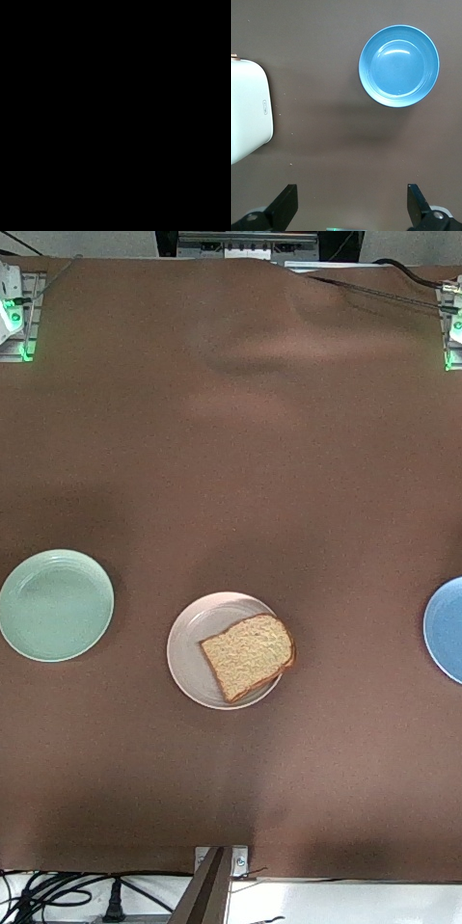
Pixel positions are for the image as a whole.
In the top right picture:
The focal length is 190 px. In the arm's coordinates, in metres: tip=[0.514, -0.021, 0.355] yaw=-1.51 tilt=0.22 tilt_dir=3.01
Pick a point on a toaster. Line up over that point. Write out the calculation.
Toaster: at (238, 118)
Where the gripper would land: (366, 100)
Error right in the image: about -0.263 m
Error up in the image: about -0.002 m
Image right, in the arm's axes = (cos(yaw), sin(yaw)) = (cos(-1.51), sin(-1.51)) = (0.061, -0.998)
Image up, in the arm's axes = (-sin(yaw), cos(yaw)) = (0.998, 0.061)
Move = error right * image right + error up * image up = -0.263 * (0.061, -0.998) + (-0.002) * (0.998, 0.061) = (-0.018, 0.262) m
Goal = tip + move = (0.514, -0.021) + (-0.018, 0.262) = (0.496, 0.241) m
Distance to move = sqrt((-0.018)^2 + 0.262^2) = 0.263 m
Already lined up (within 0.02 m)? 0.263 >= 0.02, so no
